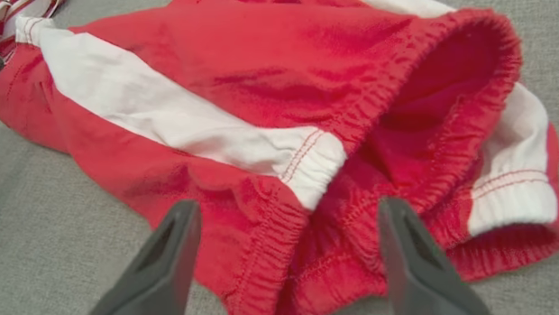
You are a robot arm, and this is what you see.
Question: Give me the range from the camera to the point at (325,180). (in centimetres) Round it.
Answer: about 14 centimetres

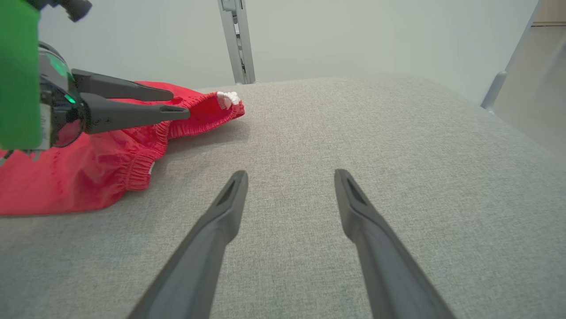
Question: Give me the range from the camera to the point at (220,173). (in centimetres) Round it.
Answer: about 23 centimetres

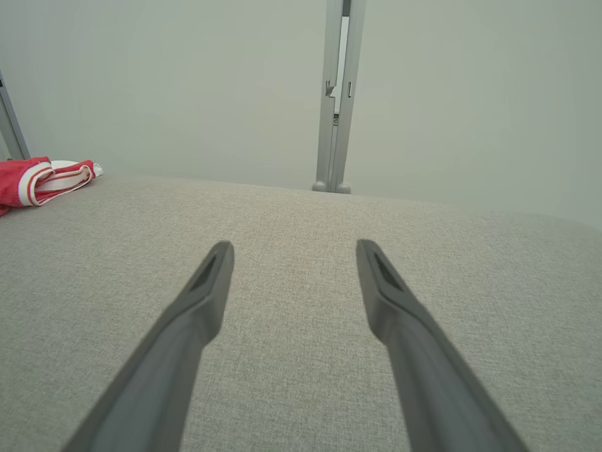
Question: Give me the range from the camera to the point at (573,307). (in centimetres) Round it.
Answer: about 29 centimetres

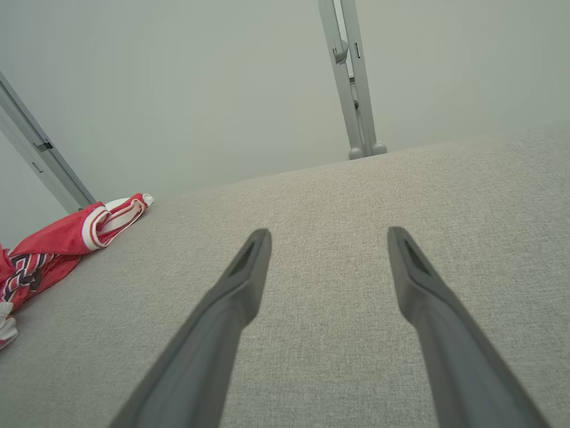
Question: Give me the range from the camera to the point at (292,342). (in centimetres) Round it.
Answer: about 23 centimetres

